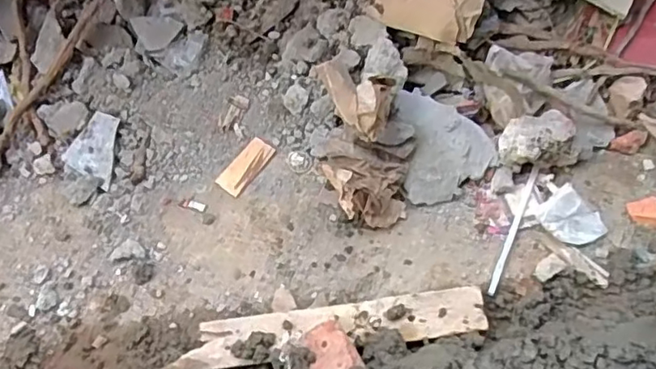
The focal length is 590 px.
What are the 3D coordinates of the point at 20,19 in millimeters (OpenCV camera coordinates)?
(-396, -213, 759)

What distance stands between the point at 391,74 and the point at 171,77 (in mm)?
298

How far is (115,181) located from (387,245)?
0.354 m

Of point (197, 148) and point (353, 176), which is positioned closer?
point (353, 176)

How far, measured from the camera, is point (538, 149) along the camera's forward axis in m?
0.726

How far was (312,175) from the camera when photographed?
76.8 centimetres

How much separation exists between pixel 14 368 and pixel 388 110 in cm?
51.8

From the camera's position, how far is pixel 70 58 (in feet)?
2.534

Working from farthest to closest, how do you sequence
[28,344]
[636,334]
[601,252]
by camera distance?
[601,252] → [28,344] → [636,334]

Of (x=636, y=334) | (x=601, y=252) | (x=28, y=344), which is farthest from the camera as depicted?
(x=601, y=252)

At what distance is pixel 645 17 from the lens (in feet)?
2.699

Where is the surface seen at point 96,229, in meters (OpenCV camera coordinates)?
(-0.287, 0.056, 0.732)

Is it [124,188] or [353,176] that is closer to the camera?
[353,176]

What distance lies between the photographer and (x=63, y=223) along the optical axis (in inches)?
28.89

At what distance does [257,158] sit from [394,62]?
217 millimetres

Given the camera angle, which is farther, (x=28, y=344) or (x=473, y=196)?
(x=473, y=196)

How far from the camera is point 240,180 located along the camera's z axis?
76.7 centimetres

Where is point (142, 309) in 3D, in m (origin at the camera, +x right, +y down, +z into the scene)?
(-0.218, 0.148, 0.696)

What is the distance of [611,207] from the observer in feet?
2.530

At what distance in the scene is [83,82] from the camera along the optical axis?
0.772 meters

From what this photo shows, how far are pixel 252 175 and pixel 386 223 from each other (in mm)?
186

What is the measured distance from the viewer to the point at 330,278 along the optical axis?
71.6 cm

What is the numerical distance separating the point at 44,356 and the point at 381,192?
0.430 meters
